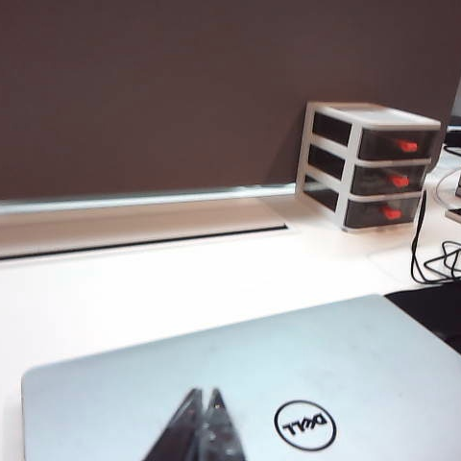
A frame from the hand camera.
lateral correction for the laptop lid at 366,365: right
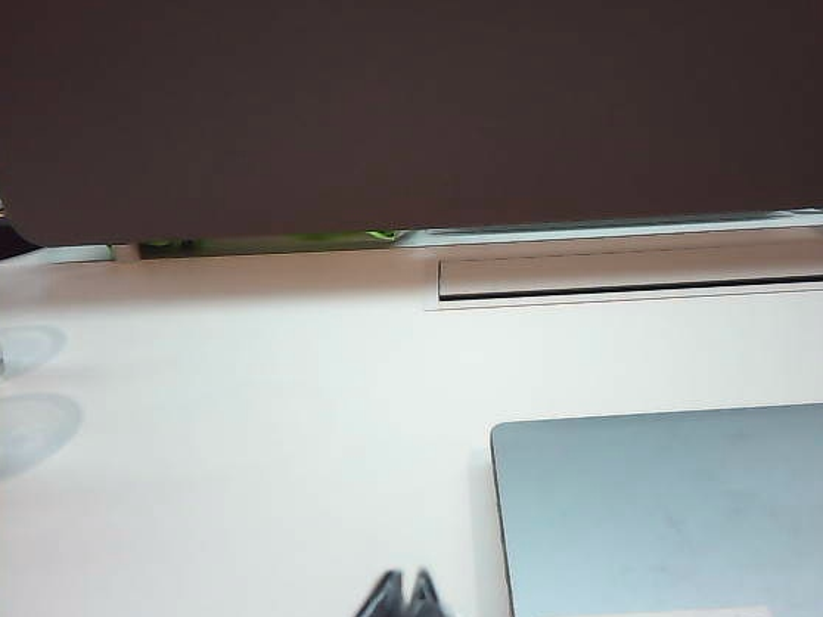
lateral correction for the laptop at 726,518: right
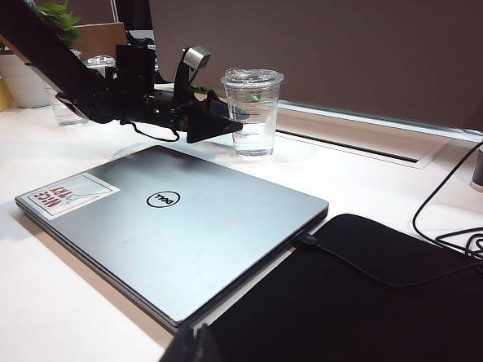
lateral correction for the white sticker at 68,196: left
